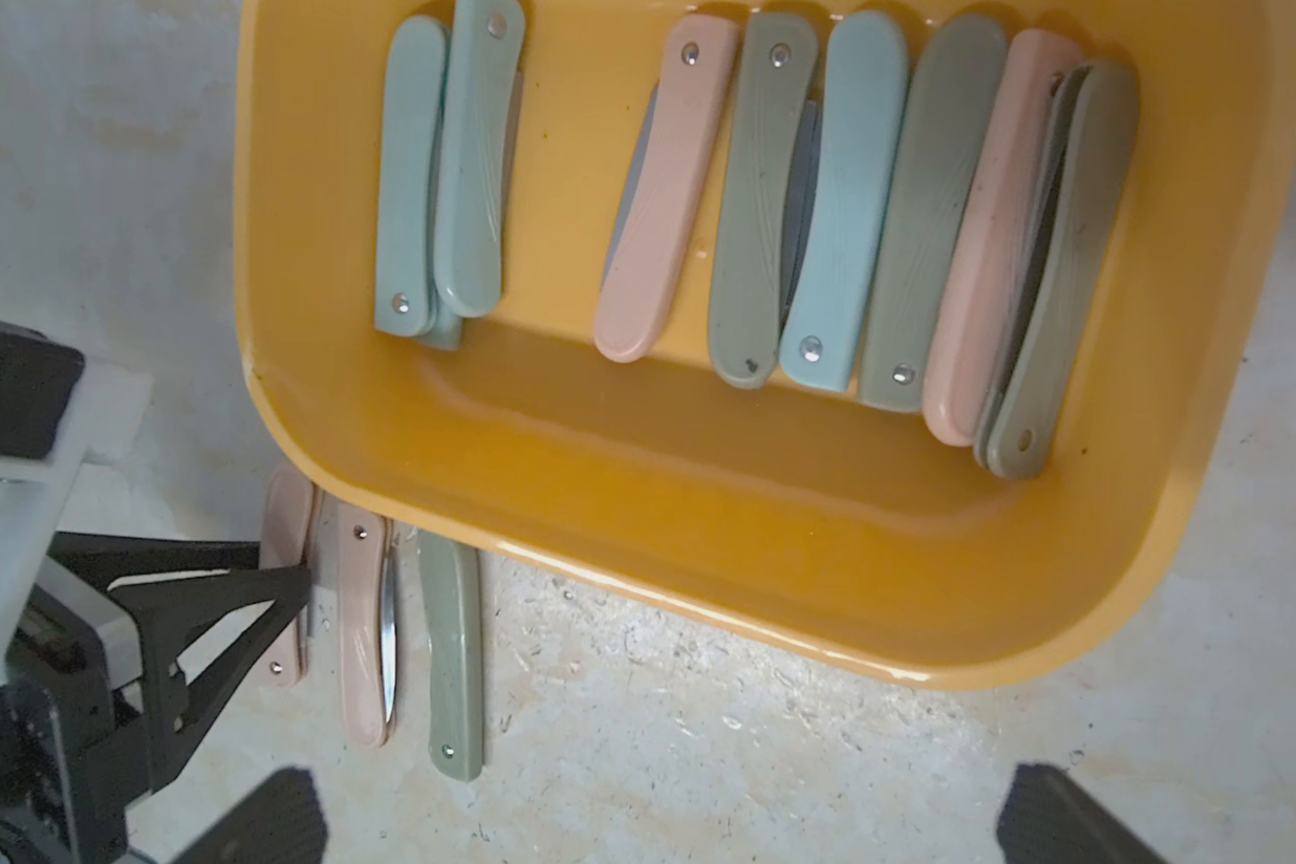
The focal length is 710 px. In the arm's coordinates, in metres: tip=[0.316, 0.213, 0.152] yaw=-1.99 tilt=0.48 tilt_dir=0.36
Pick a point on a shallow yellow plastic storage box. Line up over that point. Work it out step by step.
Shallow yellow plastic storage box: at (777, 510)
Going straight down, the gripper lands at: (821, 486)
Error right in the picture ≈ -0.012 m
Error up in the picture ≈ -0.007 m
Picture right, in the arm's axes = (cos(yaw), sin(yaw)) = (cos(-1.99), sin(-1.99)) = (-0.407, -0.913)
Picture up, in the arm's axes = (-sin(yaw), cos(yaw)) = (0.913, -0.407)
Move = error right × picture right + error up × picture up = -0.012 × (-0.407, -0.913) + (-0.007) × (0.913, -0.407) = (-0.002, 0.014) m
New position = tip + move = (0.316, 0.213) + (-0.002, 0.014) = (0.314, 0.227) m
Distance to move = √((-0.002)² + 0.014²) = 0.014 m
Already lined up (within 0.02 m)? 0.014 < 0.02, so yes
